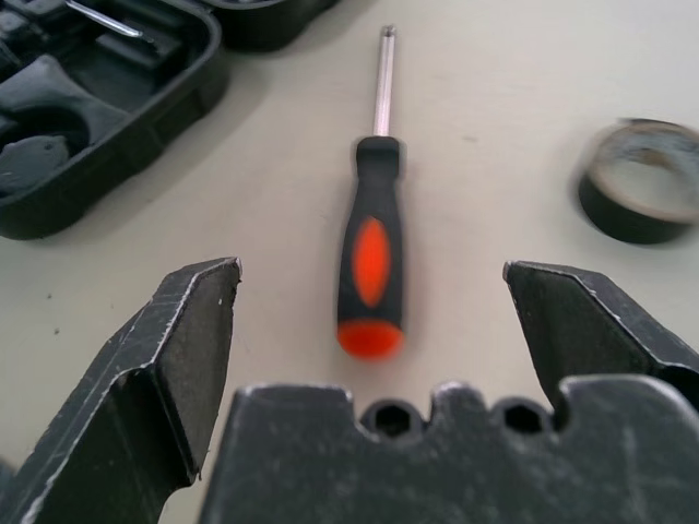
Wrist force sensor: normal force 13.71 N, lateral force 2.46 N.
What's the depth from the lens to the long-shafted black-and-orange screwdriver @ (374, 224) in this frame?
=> about 152 mm
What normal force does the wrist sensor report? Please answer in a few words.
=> 13.71 N
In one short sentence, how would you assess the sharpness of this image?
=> The image is somewhat blurred in places, including around the screwdriver's handle.
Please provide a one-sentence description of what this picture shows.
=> A black-and-orange screwdriver lies on a pale surface between the open jaws of a dark gripper, with a roll of tape to the right and part of a black molded case at the upper left.
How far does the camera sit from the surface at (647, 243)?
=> about 163 mm
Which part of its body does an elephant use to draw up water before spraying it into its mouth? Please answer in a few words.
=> Its trunk
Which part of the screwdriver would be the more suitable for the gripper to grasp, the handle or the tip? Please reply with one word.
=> Handle
